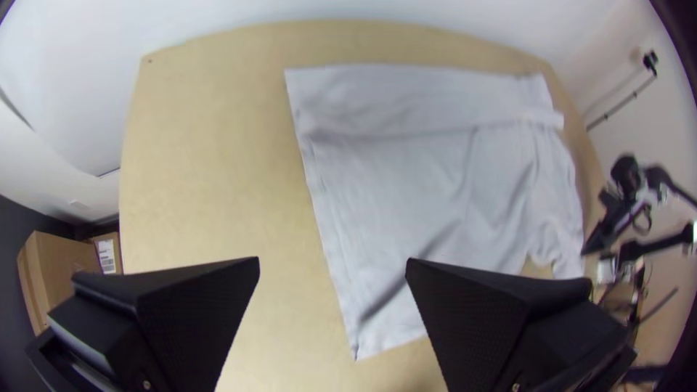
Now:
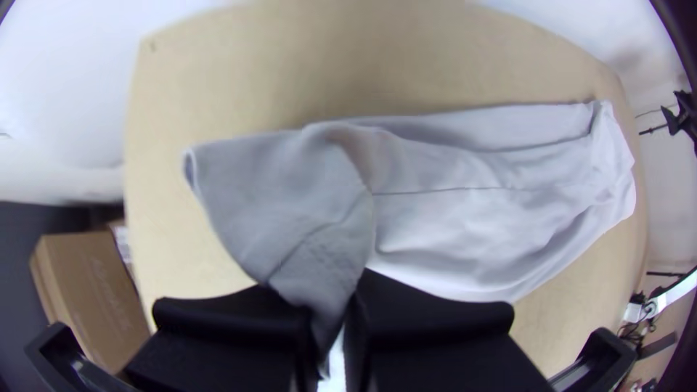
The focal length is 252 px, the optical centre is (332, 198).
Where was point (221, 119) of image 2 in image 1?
[186, 99]
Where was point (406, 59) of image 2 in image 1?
[295, 61]
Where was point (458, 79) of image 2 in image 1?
[331, 67]
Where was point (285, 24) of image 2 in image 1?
[227, 50]
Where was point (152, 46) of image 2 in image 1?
[150, 61]
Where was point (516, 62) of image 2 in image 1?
[391, 53]
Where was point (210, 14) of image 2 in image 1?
[186, 46]
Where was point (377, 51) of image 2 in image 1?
[277, 59]
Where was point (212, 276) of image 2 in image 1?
[166, 180]
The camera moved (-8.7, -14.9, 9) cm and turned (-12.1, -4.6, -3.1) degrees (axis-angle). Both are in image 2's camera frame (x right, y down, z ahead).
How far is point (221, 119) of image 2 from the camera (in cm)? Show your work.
In image 1: (186, 99)
Lens distortion: too large to triangulate
Estimated depth ≈ 18.3 cm
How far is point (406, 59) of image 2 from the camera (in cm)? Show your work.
In image 1: (295, 61)
Lens distortion: too large to triangulate
Estimated depth ≈ 20.1 cm
